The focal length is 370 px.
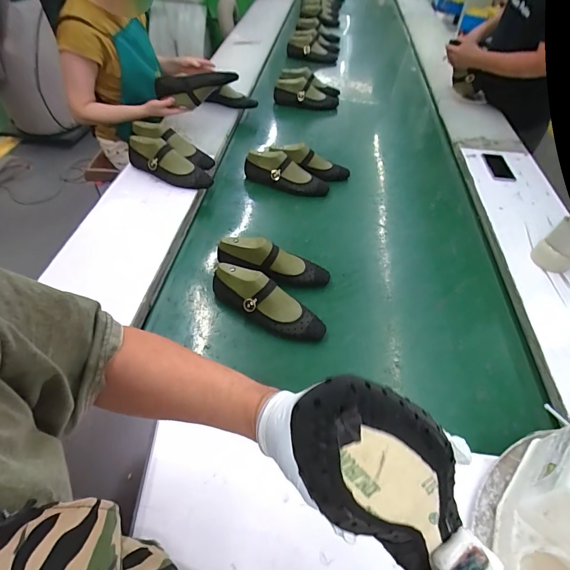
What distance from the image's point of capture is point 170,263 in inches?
36.82

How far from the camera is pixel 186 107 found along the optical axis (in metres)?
1.422

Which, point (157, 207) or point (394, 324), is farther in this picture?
point (157, 207)

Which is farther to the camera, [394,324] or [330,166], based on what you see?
[330,166]

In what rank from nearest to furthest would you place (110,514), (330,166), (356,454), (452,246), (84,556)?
1. (356,454)
2. (84,556)
3. (110,514)
4. (452,246)
5. (330,166)

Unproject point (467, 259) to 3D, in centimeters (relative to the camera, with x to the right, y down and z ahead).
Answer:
(50.1, -7.1, 100.5)

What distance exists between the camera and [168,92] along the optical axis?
57.61 inches

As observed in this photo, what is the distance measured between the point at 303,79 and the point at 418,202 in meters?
0.890

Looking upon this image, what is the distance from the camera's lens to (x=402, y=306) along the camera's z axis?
897 millimetres

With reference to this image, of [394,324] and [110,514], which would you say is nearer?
[110,514]

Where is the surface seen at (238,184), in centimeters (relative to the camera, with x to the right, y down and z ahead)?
(-16.2, -35.2, 127.9)

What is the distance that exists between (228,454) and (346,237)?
0.680 m

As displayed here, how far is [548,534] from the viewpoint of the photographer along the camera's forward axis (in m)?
0.458

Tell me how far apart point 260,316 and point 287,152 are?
667 mm

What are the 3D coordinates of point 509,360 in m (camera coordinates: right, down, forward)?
(0.474, 0.159, 0.774)

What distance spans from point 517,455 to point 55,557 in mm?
647

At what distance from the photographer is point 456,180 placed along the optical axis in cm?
126.2

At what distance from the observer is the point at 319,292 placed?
94.0cm

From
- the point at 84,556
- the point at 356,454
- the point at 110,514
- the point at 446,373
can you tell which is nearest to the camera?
the point at 356,454

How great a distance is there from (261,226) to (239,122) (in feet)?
2.285

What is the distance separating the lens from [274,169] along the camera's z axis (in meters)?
1.192

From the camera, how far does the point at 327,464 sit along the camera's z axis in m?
0.185

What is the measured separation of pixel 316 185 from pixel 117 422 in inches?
35.90
